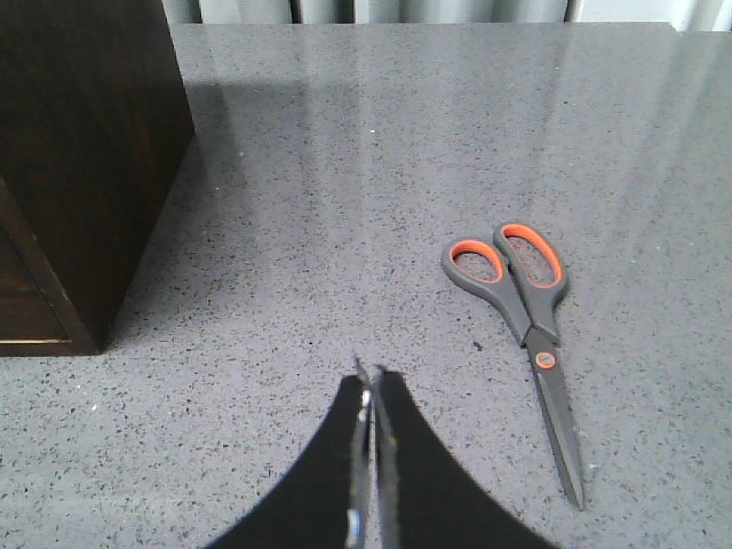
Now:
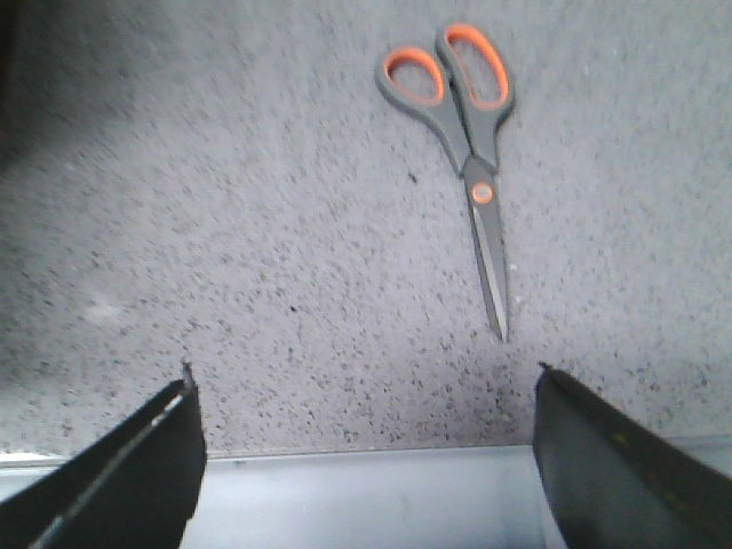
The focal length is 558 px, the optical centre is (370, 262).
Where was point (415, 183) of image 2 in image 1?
[480, 350]
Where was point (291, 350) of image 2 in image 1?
hidden
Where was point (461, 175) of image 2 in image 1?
[524, 345]
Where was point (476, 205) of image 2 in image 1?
[540, 372]
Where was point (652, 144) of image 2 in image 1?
[708, 325]
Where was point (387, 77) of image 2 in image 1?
[452, 262]
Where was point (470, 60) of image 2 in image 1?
[525, 251]
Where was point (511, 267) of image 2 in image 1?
[581, 433]
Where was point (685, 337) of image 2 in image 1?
out of view
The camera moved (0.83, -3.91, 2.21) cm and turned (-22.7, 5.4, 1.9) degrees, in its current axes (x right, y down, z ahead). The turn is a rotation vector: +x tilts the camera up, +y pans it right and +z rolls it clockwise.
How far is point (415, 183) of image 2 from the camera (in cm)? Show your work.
Same point in image 1: (480, 350)
Lens distortion: small
Corrected for the turn = (480, 350) rotated by (22.7, -5.4, -1.9) degrees = (426, 123)
Parallax in y = 123 - 183 = -60 px
Pixels from centre = 123 - 262 = -139 px
Depth = (focal length * move down - pixels from centre * move ahead) / parallax = (558 * (-3.91) - (-139) * 2.21) / (-60) = (-2181.78 - (-307.19)) / (-60) = -1874.59 / (-60) = 31.2 cm
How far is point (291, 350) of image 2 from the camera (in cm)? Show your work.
Same point in image 1: hidden, so can't triangulate
Depth by eye: about 27.1 cm
